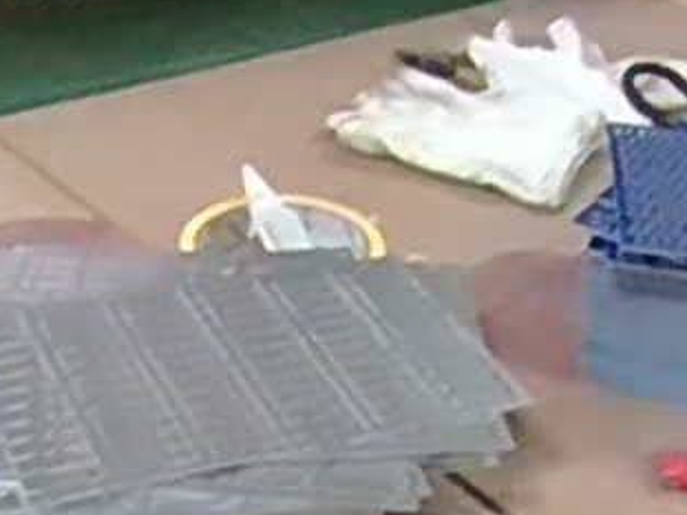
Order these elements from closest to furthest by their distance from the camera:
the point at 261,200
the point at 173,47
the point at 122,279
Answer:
1. the point at 122,279
2. the point at 261,200
3. the point at 173,47

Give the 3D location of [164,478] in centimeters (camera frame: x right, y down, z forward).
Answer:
(-6.1, 7.5, 52.7)

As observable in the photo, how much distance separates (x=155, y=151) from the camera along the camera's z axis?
83.1 cm

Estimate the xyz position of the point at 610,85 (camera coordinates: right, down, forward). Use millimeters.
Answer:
(160, -103, 923)

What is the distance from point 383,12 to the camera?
1.085 meters

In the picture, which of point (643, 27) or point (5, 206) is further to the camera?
point (643, 27)

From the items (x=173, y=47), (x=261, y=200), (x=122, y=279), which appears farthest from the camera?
(x=173, y=47)

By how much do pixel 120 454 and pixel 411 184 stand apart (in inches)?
12.74

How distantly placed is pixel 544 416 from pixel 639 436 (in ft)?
0.131

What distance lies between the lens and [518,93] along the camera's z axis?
915 mm

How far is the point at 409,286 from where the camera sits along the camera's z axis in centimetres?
65.2

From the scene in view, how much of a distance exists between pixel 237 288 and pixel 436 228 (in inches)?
6.50

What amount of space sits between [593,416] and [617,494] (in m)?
0.046

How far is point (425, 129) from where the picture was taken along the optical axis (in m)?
0.869

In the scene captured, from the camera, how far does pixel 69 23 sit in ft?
3.559

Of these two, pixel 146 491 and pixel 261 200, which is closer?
pixel 146 491

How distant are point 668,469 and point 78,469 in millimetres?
234

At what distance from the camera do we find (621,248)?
2.123 ft

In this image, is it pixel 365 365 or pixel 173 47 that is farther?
pixel 173 47

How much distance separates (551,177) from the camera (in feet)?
2.678

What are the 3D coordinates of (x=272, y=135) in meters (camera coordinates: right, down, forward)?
(-0.038, -0.066, 0.851)

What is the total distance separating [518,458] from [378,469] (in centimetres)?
7.9

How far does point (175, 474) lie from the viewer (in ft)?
1.735
